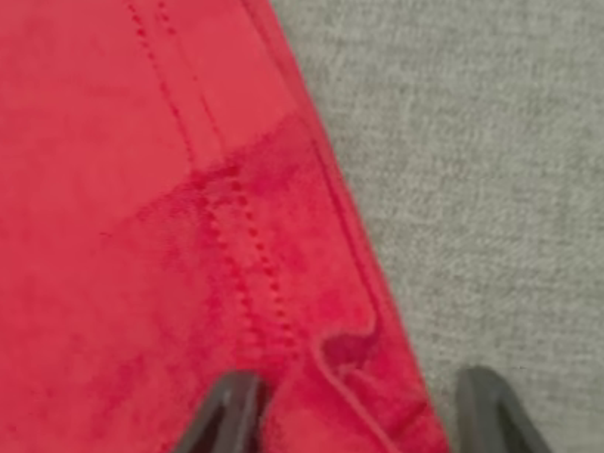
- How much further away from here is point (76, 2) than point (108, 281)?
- roughly 3.1 cm
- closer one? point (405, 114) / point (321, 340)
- point (321, 340)
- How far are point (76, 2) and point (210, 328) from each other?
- roughly 7.8 cm
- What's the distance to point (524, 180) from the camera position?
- roughly 12.4 cm
